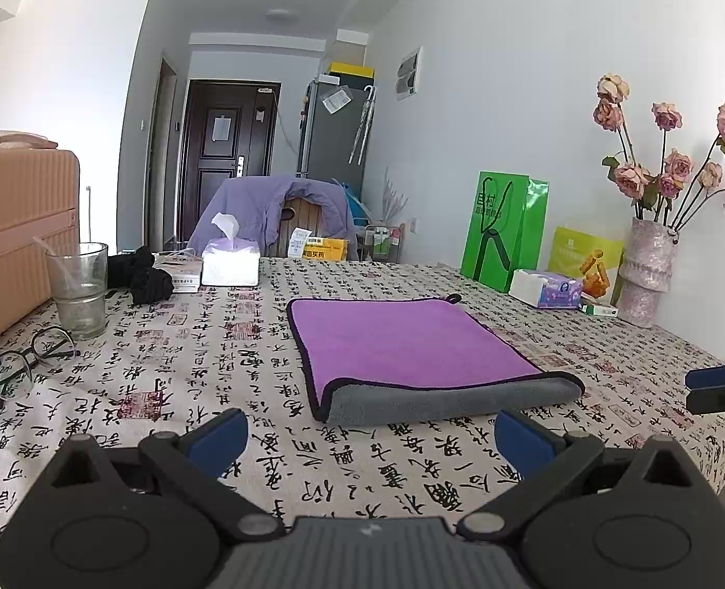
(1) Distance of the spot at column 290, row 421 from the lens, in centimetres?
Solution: 32.0 cm
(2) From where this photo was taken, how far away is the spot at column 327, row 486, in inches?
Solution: 9.7 in
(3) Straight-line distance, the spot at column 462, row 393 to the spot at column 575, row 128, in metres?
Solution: 1.114 m
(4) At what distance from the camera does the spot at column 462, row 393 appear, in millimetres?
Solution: 363 mm
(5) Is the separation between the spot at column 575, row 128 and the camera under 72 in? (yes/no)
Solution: Yes
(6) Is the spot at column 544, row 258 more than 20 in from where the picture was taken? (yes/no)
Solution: Yes
